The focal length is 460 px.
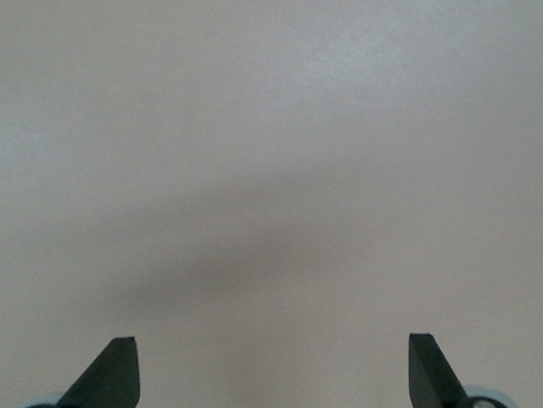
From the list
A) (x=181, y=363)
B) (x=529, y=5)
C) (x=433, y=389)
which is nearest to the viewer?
(x=433, y=389)

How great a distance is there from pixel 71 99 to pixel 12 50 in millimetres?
100

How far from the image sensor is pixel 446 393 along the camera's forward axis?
4.55 inches

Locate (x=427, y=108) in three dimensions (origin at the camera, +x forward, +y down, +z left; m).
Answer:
(0.587, -0.126, -0.206)

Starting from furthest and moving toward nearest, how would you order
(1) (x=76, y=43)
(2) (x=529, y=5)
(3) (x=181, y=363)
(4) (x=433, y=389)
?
(3) (x=181, y=363) → (1) (x=76, y=43) → (2) (x=529, y=5) → (4) (x=433, y=389)

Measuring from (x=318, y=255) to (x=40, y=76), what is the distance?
447 mm

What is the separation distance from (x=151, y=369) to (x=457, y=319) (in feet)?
1.462

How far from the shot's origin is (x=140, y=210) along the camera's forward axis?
0.650 meters

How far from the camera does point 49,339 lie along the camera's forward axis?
69.9 centimetres

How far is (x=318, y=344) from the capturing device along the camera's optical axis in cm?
66.5

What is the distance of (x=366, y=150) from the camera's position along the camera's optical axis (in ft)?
1.989

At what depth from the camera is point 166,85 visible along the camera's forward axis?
0.613 meters

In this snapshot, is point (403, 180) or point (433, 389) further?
point (403, 180)

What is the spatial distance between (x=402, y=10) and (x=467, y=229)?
0.306m

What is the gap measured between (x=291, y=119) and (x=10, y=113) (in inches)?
15.06

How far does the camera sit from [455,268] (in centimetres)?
62.5

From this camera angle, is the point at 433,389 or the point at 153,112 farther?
the point at 153,112

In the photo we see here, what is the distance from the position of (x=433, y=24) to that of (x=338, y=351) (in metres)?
0.467

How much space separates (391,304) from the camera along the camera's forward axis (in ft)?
2.112

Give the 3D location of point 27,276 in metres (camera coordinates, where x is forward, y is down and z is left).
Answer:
(0.684, 0.103, 0.346)

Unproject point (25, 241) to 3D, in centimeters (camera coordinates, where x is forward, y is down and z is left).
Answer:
(67.3, 5.2, 34.6)

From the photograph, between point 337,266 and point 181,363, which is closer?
point 337,266

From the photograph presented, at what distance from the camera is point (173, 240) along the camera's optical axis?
2.149ft
